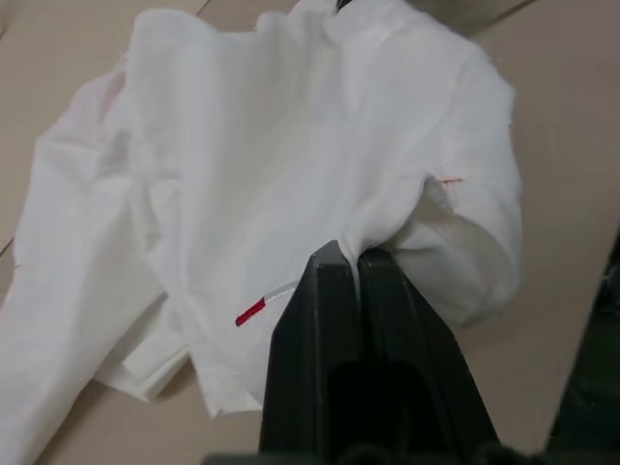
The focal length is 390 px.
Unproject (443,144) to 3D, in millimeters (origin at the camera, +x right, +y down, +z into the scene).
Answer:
(36, -24, 103)

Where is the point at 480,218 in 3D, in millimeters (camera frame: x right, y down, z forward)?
(41, -3, 92)

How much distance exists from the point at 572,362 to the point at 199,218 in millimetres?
175

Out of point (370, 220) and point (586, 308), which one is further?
point (586, 308)

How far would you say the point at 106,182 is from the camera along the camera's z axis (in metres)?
0.208

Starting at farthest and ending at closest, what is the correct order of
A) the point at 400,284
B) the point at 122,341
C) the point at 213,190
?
the point at 122,341 → the point at 213,190 → the point at 400,284

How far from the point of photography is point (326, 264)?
7.7 centimetres

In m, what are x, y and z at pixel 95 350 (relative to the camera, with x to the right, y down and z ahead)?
(-0.117, 0.064, 0.207)

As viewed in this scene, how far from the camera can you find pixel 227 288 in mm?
128

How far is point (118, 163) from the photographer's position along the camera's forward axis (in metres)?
0.199

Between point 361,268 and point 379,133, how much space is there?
0.210ft

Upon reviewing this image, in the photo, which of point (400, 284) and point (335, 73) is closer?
point (400, 284)

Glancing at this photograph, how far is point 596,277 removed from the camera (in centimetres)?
18.2

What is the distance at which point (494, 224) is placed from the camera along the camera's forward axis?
9.3 centimetres

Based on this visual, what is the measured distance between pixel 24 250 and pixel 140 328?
0.117m

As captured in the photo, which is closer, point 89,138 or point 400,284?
point 400,284

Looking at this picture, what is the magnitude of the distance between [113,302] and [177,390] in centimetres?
6.7

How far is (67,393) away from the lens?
213mm

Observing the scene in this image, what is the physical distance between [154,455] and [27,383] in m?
0.083

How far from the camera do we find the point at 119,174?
0.200 metres

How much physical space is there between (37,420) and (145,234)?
0.431 ft

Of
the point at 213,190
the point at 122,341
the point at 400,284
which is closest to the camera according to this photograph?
the point at 400,284

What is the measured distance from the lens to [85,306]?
8.15 inches
